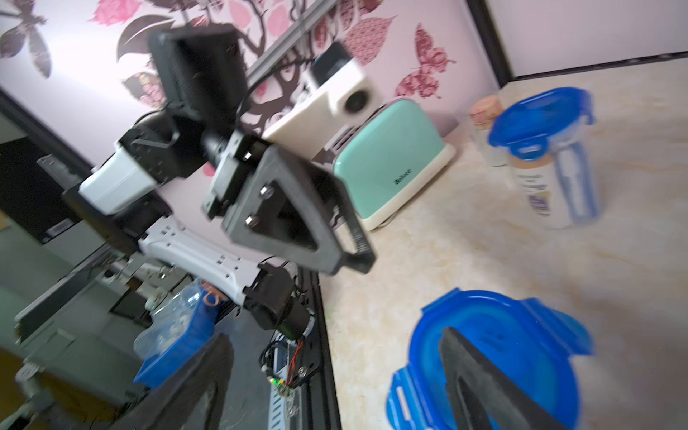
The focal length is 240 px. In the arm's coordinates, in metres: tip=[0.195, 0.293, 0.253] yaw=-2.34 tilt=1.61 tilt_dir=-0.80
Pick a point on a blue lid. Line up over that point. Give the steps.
Blue lid: pixel (526, 336)
Spot straight below the gripper: below the image
Error right in the image ≈ 0.070 m
Error up in the image ≈ 0.033 m
Image right, in the arm's axes = (cos(yaw), sin(yaw)) = (cos(-2.34), sin(-2.34)) = (-0.696, -0.718)
Image up, in the arm's axes = (-sin(yaw), cos(yaw)) = (0.718, -0.696)
Move = error right × image right + error up × image up = 0.070 × (-0.696, -0.718) + 0.033 × (0.718, -0.696) = (-0.025, -0.073) m
Target = tip + move = (0.195, 0.293) + (-0.025, -0.073) = (0.170, 0.220) m
Distance to move = √((-0.025)² + (-0.073)²) = 0.077 m
Lined up before moving (within 0.02 m)? 0.077 ≥ 0.02, so no
